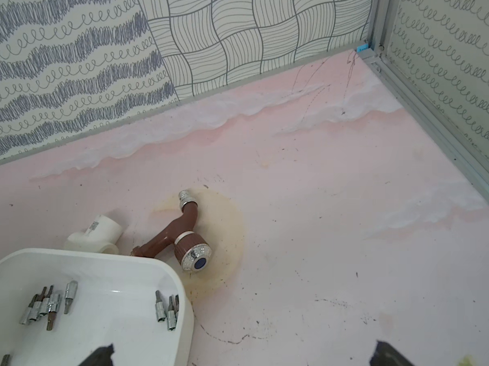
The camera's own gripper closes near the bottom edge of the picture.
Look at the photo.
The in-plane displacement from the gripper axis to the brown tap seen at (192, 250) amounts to 5cm left and 9cm down.
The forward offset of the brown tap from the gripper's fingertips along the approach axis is 18cm.
